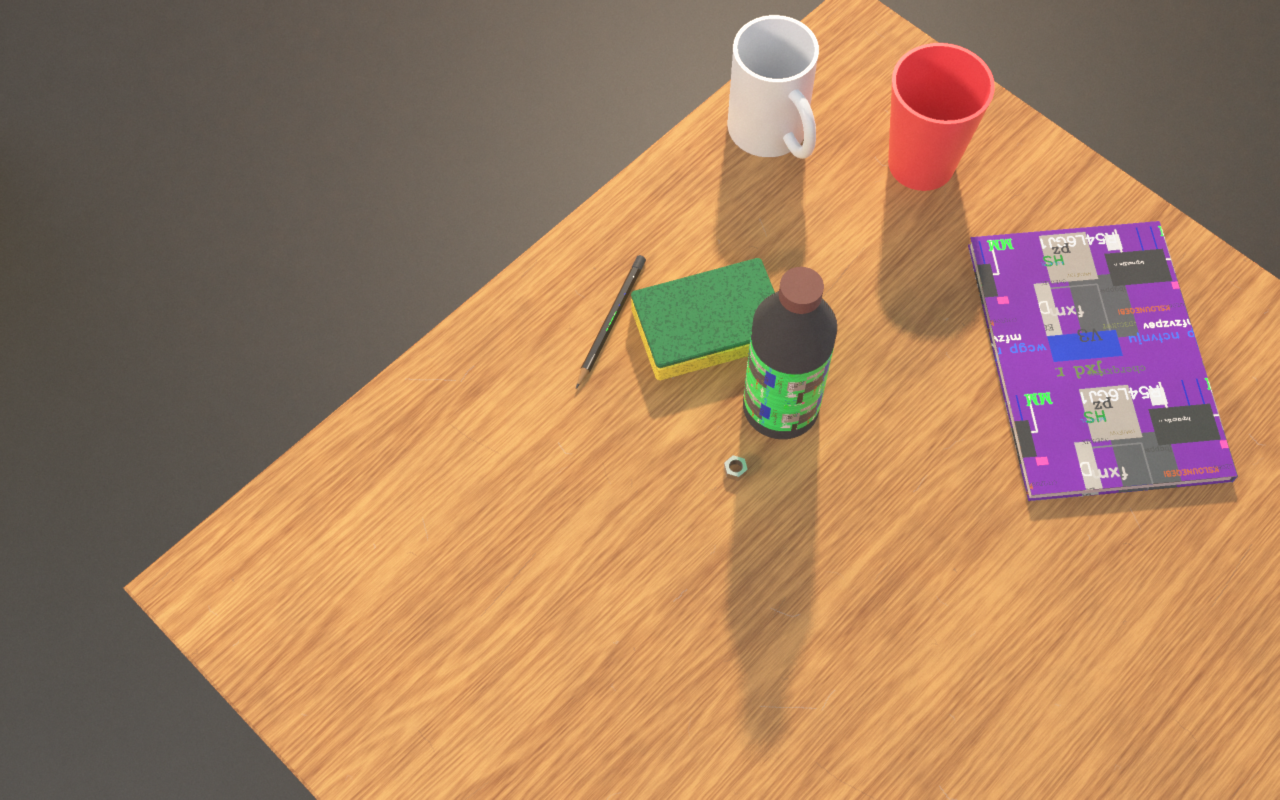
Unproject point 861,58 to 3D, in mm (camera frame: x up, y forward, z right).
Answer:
(306, 1351, 198)

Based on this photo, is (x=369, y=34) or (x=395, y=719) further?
(x=369, y=34)

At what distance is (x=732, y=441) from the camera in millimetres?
1177

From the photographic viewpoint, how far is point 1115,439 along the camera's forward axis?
1.163m

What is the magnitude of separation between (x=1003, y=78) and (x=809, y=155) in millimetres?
993

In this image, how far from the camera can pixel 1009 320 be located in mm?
1212

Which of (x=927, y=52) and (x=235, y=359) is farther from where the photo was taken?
(x=235, y=359)

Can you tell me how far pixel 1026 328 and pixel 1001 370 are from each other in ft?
0.137

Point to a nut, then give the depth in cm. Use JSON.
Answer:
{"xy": [735, 474], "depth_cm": 115.5}

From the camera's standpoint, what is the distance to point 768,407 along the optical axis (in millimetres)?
1137

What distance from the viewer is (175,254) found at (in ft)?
6.590

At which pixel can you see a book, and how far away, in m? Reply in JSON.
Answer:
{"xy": [1098, 362], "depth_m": 1.194}

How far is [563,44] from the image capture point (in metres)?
2.170

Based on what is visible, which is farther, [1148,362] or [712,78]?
[712,78]

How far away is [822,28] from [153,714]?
106.3 centimetres

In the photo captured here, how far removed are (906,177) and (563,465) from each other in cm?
38.6

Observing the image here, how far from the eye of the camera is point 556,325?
1.226m

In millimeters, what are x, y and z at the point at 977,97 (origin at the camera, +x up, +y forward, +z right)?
(246, 1231, 275)

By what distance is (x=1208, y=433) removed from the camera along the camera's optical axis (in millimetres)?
1165
